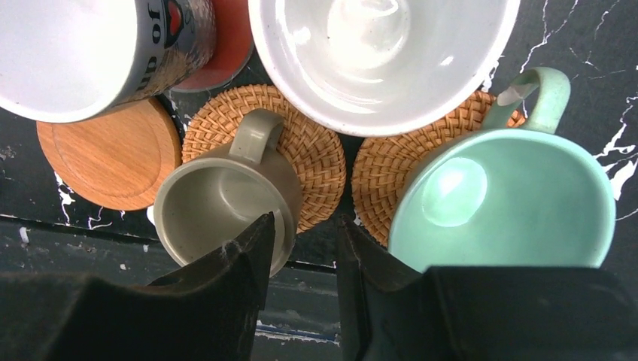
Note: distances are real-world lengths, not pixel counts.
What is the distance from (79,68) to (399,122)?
0.100 metres

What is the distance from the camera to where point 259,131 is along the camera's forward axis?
0.446ft

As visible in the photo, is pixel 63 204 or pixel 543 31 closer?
pixel 543 31

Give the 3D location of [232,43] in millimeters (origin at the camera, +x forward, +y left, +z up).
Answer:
(172, 46, 74)

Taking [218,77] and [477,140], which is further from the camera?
[218,77]

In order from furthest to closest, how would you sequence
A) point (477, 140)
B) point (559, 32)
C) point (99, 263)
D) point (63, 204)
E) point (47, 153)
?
point (99, 263), point (63, 204), point (47, 153), point (559, 32), point (477, 140)

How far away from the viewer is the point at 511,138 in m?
0.115

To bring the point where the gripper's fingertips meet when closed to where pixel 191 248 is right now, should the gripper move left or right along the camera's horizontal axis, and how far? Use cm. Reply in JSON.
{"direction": "left", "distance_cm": 5.3}

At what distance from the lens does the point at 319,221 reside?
0.205 meters

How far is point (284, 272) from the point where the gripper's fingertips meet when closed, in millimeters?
99

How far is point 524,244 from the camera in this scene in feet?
0.528

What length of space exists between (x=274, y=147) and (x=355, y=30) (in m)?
0.071

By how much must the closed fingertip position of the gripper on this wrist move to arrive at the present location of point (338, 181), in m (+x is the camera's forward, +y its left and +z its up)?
(0.044, -0.019, 0.019)

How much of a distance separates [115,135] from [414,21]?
7.06 inches

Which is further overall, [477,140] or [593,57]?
[593,57]

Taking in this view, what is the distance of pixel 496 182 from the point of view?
0.174 m

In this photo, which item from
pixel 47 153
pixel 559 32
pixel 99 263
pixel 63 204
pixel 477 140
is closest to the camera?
pixel 477 140

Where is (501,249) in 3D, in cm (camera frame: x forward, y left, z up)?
(17.1, -9.6, -3.5)

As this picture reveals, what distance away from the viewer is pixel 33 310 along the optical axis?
0.103ft

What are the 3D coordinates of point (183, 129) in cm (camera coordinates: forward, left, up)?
(19.7, 8.3, 3.3)

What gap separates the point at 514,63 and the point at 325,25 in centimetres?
9.8

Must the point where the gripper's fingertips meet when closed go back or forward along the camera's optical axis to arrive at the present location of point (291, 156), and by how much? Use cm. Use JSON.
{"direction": "forward", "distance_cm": 4.0}

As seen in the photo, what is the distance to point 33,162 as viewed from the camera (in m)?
0.216

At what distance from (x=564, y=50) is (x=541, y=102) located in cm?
6.9

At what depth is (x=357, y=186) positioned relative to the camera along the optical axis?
0.193 m

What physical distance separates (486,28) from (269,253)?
0.107m

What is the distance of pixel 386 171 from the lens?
18.8 centimetres
